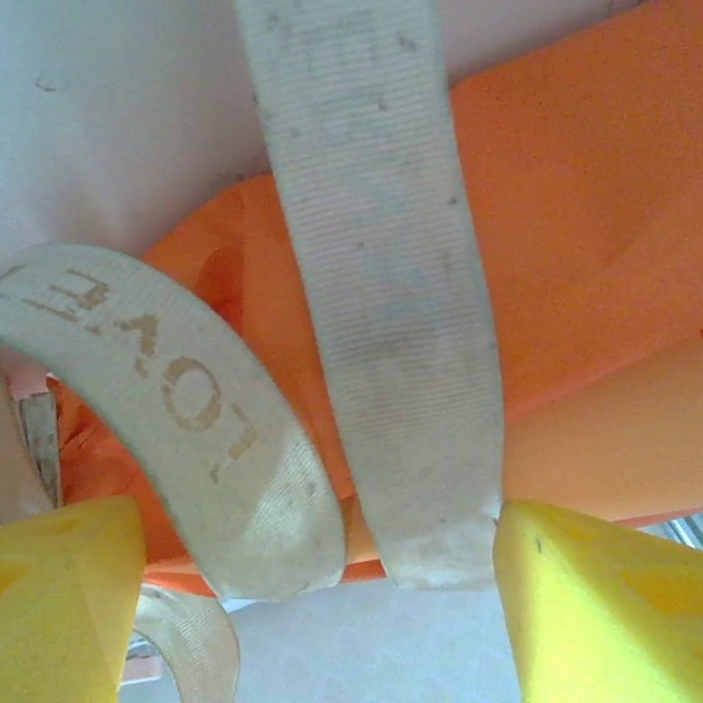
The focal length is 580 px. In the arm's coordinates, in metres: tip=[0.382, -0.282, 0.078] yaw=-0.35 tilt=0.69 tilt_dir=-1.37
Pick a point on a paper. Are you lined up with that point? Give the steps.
Paper: at (608, 218)
Spot straight below the gripper: (320, 527)
Offset right in the image ≈ 0.053 m
Offset up in the image ≈ 0.032 m
Image right, in the arm's axes = (cos(yaw), sin(yaw)) = (cos(-0.35), sin(-0.35)) = (0.939, -0.343)
Image up, in the arm's axes = (-sin(yaw), cos(yaw)) = (0.343, 0.939)
Move = offset right * image right + offset up * image up = 0.053 * (0.939, -0.343) + 0.032 * (0.343, 0.939) = (0.061, 0.012) m
Goal = tip + move = (0.382, -0.282) + (0.061, 0.012) = (0.443, -0.270) m
Length of the move = sqrt(0.061^2 + 0.012^2) = 0.062 m
Lined up (within 0.02 m)? 0.062 >= 0.02, so no
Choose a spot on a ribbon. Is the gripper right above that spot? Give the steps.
Ribbon: at (369, 265)
Spot straight below the gripper: (320, 527)
Offset right in the image ≈ 0.017 m
Offset up in the image ≈ 0.032 m
Image right, in the arm's axes = (cos(yaw), sin(yaw)) = (cos(-0.35), sin(-0.35)) = (0.939, -0.343)
Image up, in the arm's axes = (-sin(yaw), cos(yaw)) = (0.343, 0.939)
Move = offset right * image right + offset up * image up = 0.017 * (0.939, -0.343) + 0.032 * (0.343, 0.939) = (0.027, 0.024) m
Goal = tip + move = (0.382, -0.282) + (0.027, 0.024) = (0.409, -0.258) m
Length of the move = sqrt(0.027^2 + 0.024^2) = 0.036 m
Lined up (within 0.02 m)? 0.036 >= 0.02, so no
